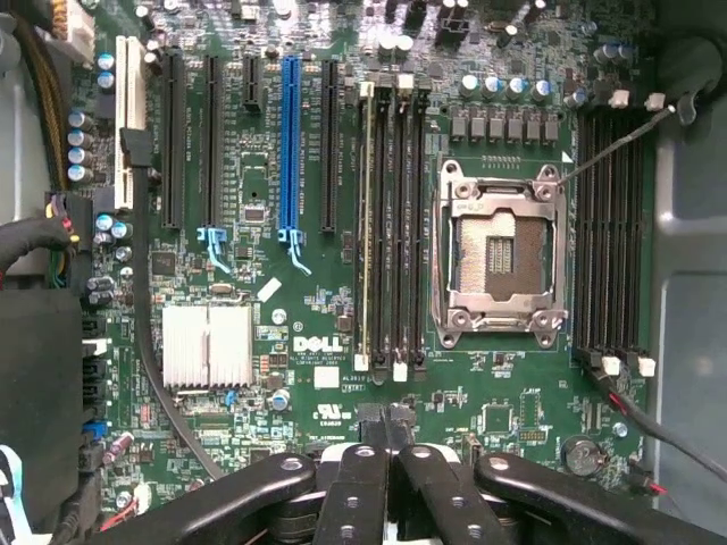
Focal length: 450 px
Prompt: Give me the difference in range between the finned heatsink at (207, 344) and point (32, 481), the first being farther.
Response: About 2.2 inches

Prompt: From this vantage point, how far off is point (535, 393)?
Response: About 9.8 inches

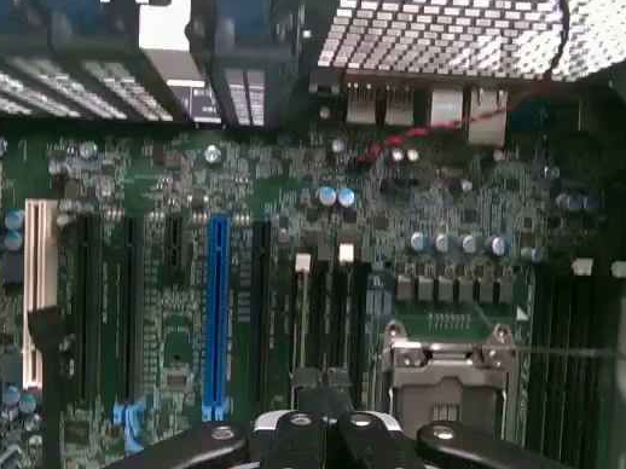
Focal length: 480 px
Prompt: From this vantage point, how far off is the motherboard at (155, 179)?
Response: About 8.8 inches

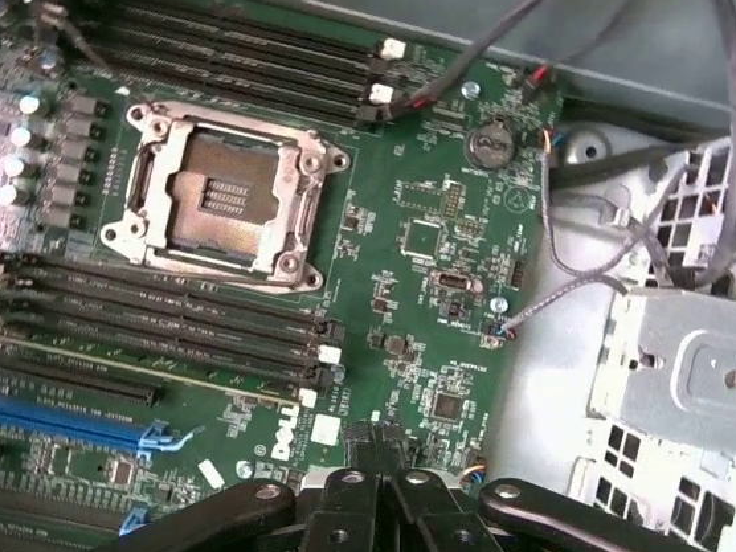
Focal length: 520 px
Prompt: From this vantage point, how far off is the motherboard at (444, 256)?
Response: About 9.5 inches

